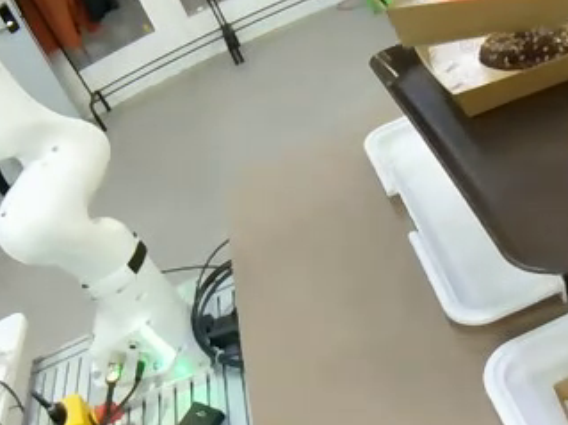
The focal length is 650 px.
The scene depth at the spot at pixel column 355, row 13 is 3.99 meters.
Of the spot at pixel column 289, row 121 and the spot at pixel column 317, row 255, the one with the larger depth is the spot at pixel column 289, row 121.
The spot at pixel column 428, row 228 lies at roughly 0.79 meters from the camera.
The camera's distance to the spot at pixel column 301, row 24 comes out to 4.22 meters.
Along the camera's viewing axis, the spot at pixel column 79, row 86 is 4.27 meters out.
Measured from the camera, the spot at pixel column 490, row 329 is 0.64 meters away.
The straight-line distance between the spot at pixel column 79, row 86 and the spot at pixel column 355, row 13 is 1.91 meters.
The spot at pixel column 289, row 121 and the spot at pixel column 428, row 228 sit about 2.41 meters from each other.
